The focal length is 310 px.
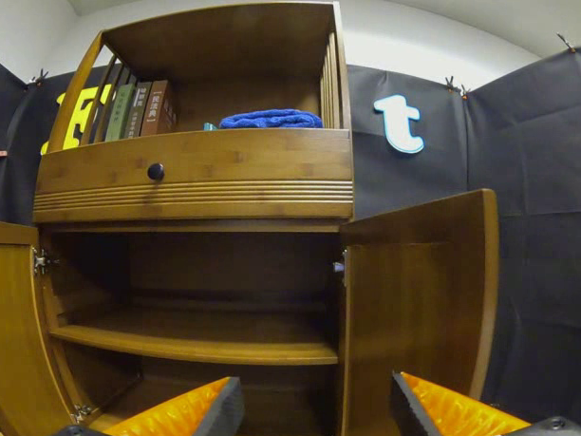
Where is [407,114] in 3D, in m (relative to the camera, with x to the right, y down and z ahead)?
(0.453, -0.474, 1.078)

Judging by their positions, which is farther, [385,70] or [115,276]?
[385,70]

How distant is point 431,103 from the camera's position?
1.132 meters

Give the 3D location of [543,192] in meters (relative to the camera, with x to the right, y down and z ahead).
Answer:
(0.795, -0.115, 0.718)

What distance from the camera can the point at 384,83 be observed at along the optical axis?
111.5 cm

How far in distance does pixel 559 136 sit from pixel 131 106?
48.42 inches

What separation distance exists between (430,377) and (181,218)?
36.2 centimetres

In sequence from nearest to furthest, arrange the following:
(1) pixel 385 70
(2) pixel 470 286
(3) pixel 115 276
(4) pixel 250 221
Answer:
(2) pixel 470 286 → (4) pixel 250 221 → (3) pixel 115 276 → (1) pixel 385 70

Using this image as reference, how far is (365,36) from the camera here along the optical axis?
3.856 feet

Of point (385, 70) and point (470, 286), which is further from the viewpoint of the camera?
point (385, 70)

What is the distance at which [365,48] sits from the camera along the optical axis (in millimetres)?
1158

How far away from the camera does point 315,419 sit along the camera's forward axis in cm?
58.7

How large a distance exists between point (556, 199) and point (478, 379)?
0.893m

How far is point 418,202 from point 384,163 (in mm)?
201

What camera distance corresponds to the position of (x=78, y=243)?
1.747 ft

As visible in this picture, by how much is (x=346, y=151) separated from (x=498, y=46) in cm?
190.4

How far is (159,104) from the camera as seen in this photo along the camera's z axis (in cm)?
65.4

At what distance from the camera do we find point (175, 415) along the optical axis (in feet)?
0.309

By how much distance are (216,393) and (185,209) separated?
1.040 ft

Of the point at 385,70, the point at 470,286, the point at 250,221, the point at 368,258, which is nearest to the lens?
the point at 470,286

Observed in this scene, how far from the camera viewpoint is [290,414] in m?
0.614

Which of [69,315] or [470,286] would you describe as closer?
[470,286]

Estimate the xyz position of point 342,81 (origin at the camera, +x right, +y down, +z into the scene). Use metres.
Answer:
(0.084, -0.268, 0.469)
